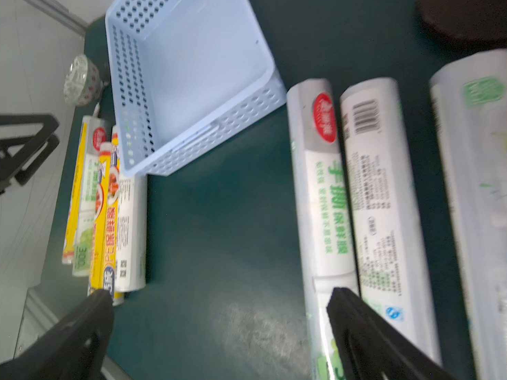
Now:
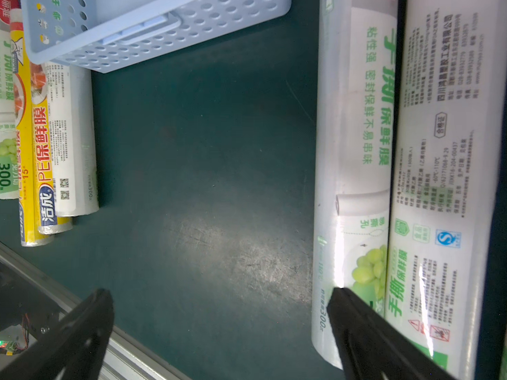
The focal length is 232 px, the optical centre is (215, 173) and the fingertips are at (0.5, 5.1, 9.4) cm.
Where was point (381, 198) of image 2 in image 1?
[346, 279]
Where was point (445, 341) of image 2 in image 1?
out of view
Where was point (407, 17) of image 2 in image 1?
[345, 152]
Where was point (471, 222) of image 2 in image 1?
[407, 299]
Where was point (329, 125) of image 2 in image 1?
[302, 224]
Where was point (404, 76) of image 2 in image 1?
[350, 190]
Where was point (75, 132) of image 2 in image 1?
[134, 225]
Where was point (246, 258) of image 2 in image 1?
[260, 333]
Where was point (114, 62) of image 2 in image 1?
[175, 165]
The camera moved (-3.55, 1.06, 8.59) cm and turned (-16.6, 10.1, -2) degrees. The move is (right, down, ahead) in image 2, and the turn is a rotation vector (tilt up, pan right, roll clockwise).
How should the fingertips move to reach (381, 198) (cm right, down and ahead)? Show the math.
Same point in image 1: (346, 279)
Lens distortion: small
Without the rotation = (346, 279) rotated by (16.6, -10.1, 2) degrees = (286, 204)
Shift in x = 286 - 381 = -95 px
Pixels from centre = 286 - 215 = 71 px
Depth = (focal length × move right - pixels from centre × move ahead) / shift = (232 × (-3.55) - 71 × 8.59) / (-95) = (-823.6 - 609.89) / (-95) = -1433.49 / (-95) = 15.1 cm
Right of the camera = (x - centre x) × depth / focal length = (381 - 215) × 15.1 / 232 = 10.8 cm
Down from the camera = (y - centre y) × depth / focal length = (198 - 173) × 15.1 / 232 = 1.6 cm
From the fingertips = (right, down, depth) - fingertips = (10.8, 1.6, 15.1) - (0.5, 5.1, 9.4) = (10.3, -3.5, 5.7) cm
Would the fingertips close on that exact spot? no
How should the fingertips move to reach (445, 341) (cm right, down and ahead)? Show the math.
Same point in image 1: out of view, so can't triangulate
Estimated depth ≈ 14.1 cm
Right of the camera ≈ 14.0 cm
Down from the camera ≈ 9.6 cm
From the fingertips = (right, down, depth) - fingertips = (14.0, 9.6, 14.1) - (0.5, 5.1, 9.4) = (13.5, 4.5, 4.7) cm
Would the fingertips close on that exact spot? no
